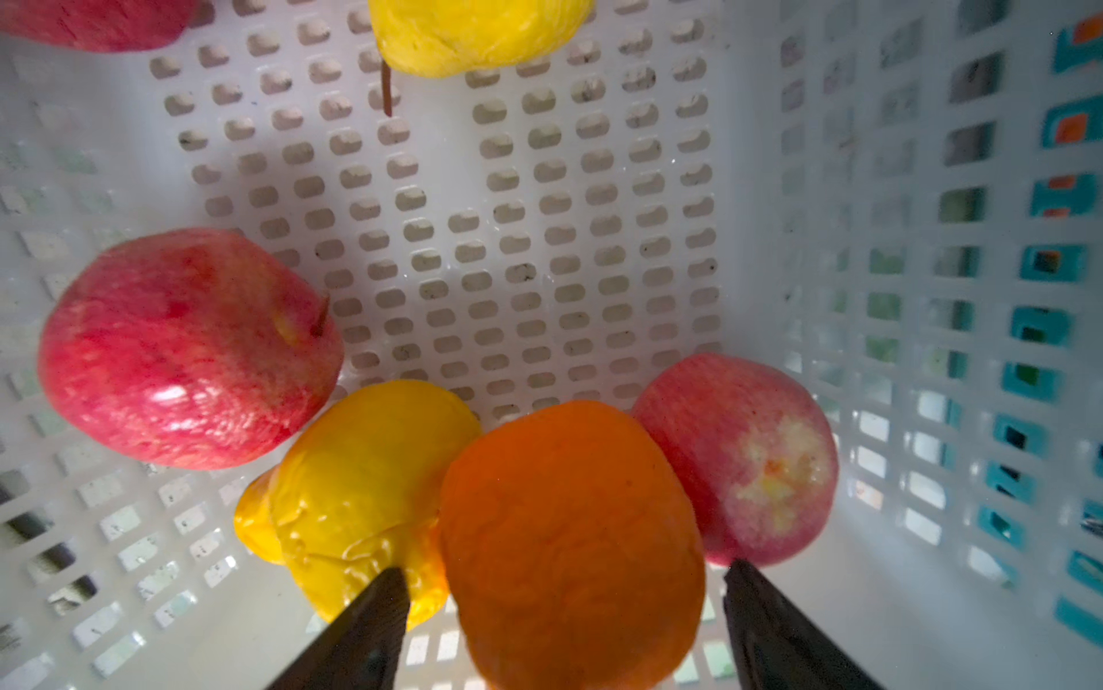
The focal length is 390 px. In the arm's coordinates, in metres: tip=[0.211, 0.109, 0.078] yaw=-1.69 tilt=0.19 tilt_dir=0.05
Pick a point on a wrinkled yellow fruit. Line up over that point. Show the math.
Wrinkled yellow fruit: at (438, 39)
Spot straight below the gripper: (561, 448)
Offset right in the picture ≈ -0.028 m
Offset up in the picture ≈ 0.117 m
Picture right, in the arm's axes = (cos(yaw), sin(yaw)) = (cos(-1.69), sin(-1.69)) = (-0.119, -0.993)
Picture up, in the arm's axes = (-sin(yaw), cos(yaw)) = (0.993, -0.119)
Move = offset right × picture right + offset up × picture up = -0.028 × (-0.119, -0.993) + 0.117 × (0.993, -0.119) = (0.120, 0.014) m
Target = tip + move = (0.211, 0.109) + (0.120, 0.014) = (0.331, 0.123) m
Length of the move = √(0.120² + 0.014²) = 0.121 m
Lined up before moving (within 0.02 m)? 0.121 ≥ 0.02, so no
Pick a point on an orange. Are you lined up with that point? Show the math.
Orange: at (572, 549)
Spot straight below the gripper: (561, 448)
Offset right in the picture ≈ 0.003 m
Offset up in the picture ≈ 0.023 m (measured parallel to the ground, though from here the point appears below the landing spot)
Picture right, in the arm's axes = (cos(yaw), sin(yaw)) = (cos(-1.69), sin(-1.69)) = (-0.119, -0.993)
Picture up, in the arm's axes = (-sin(yaw), cos(yaw)) = (0.993, -0.119)
Move = offset right × picture right + offset up × picture up = 0.003 × (-0.119, -0.993) + 0.023 × (0.993, -0.119) = (0.022, -0.006) m
Target = tip + move = (0.211, 0.109) + (0.022, -0.006) = (0.233, 0.103) m
Length of the move = √(0.022² + (-0.006)²) = 0.023 m
Lined up (within 0.02 m)? 0.023 ≥ 0.02, so no
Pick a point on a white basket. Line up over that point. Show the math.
White basket: at (668, 192)
Spot straight below the gripper: (561, 448)
Offset right in the picture ≈ 0.036 m
Offset up in the picture ≈ 0.089 m
Picture right, in the arm's axes = (cos(yaw), sin(yaw)) = (cos(-1.69), sin(-1.69)) = (-0.119, -0.993)
Picture up, in the arm's axes = (-sin(yaw), cos(yaw)) = (0.993, -0.119)
Move = offset right × picture right + offset up × picture up = 0.036 × (-0.119, -0.993) + 0.089 × (0.993, -0.119) = (0.084, -0.046) m
Target = tip + move = (0.211, 0.109) + (0.084, -0.046) = (0.295, 0.063) m
Length of the move = √(0.084² + (-0.046)²) = 0.096 m
Lined up before moving (within 0.02 m)? 0.096 ≥ 0.02, so no
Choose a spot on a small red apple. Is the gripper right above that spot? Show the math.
Small red apple: at (193, 351)
Spot straight below the gripper: (561, 448)
Offset right in the picture ≈ -0.081 m
Offset up in the picture ≈ 0.053 m
Picture right, in the arm's axes = (cos(yaw), sin(yaw)) = (cos(-1.69), sin(-1.69)) = (-0.119, -0.993)
Picture up, in the arm's axes = (-sin(yaw), cos(yaw)) = (0.993, -0.119)
Move = offset right × picture right + offset up × picture up = -0.081 × (-0.119, -0.993) + 0.053 × (0.993, -0.119) = (0.062, 0.074) m
Target = tip + move = (0.211, 0.109) + (0.062, 0.074) = (0.273, 0.183) m
Length of the move = √(0.062² + 0.074²) = 0.097 m
Lined up (within 0.02 m)? 0.097 ≥ 0.02, so no
